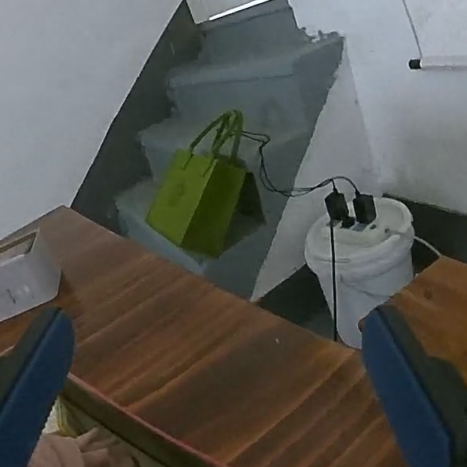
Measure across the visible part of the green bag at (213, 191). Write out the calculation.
Real size ≈ 31.4 cm
Endpoints: (179, 149), (248, 233)
Apparent size = √((248 − 179)² + (233 − 149)²) = 109 px
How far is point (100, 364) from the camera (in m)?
0.35
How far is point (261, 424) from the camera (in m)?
0.24
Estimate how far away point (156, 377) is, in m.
0.32
